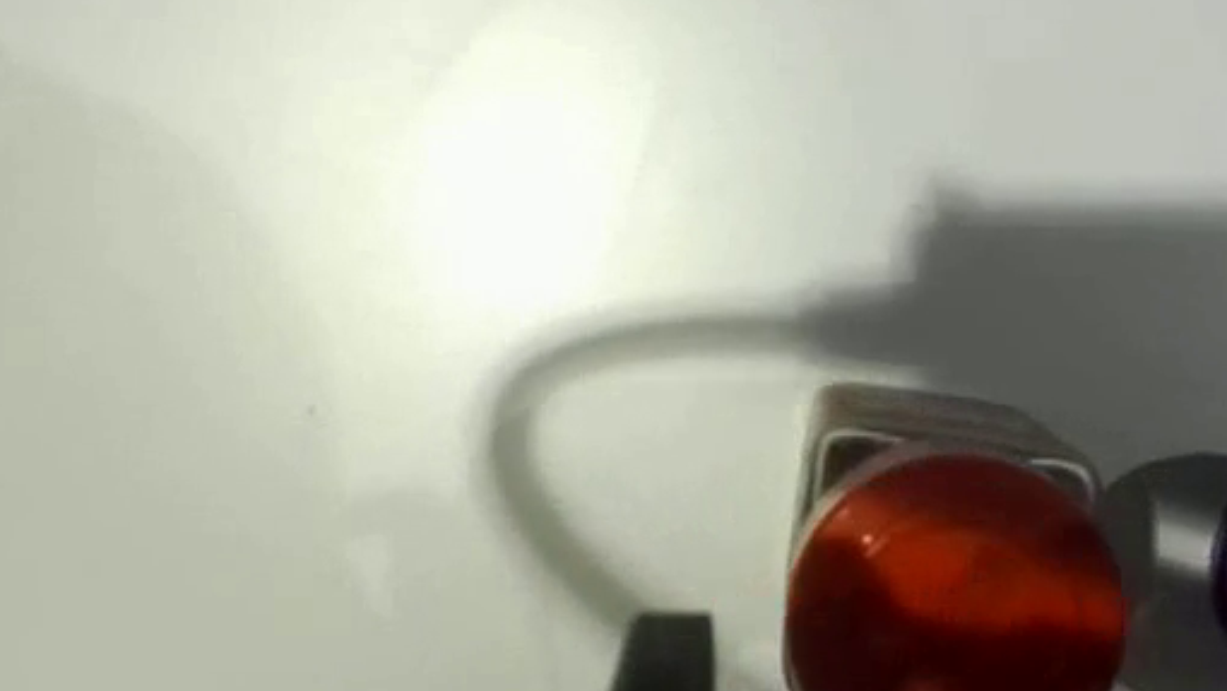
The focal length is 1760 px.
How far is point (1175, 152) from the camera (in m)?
0.324
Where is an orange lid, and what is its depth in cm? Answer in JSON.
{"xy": [953, 576], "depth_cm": 21.8}
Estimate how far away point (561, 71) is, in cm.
32.0
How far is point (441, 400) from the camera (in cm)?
32.6
